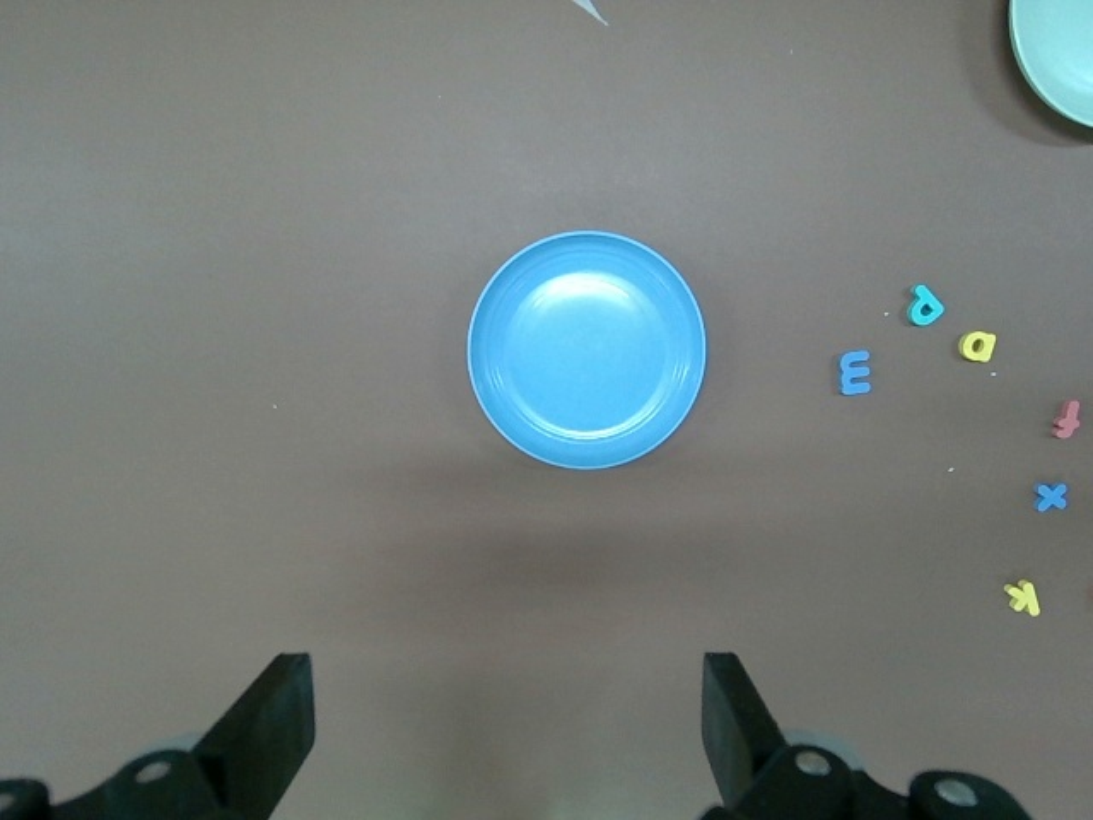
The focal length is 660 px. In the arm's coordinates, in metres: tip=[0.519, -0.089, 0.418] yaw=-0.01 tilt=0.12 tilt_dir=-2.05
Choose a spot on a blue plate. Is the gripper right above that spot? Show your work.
Blue plate: pixel (586, 340)
Going straight down, the gripper lands at: (566, 394)
Error right in the picture ≈ 0.019 m
Error up in the picture ≈ 0.046 m
Picture right, in the arm's axes = (cos(yaw), sin(yaw)) = (cos(-0.01), sin(-0.01)) = (1.000, -0.010)
Picture up, in the arm's axes = (-sin(yaw), cos(yaw)) = (0.010, 1.000)
Move = error right × picture right + error up × picture up = 0.019 × (1.000, -0.010) + 0.046 × (0.010, 1.000) = (0.019, 0.046) m
Target = tip + move = (0.519, -0.089) + (0.019, 0.046) = (0.538, -0.043) m
Length of the move = √(0.019² + 0.046²) = 0.050 m
Lined up (within 0.02 m)? 0.050 ≥ 0.02, so no
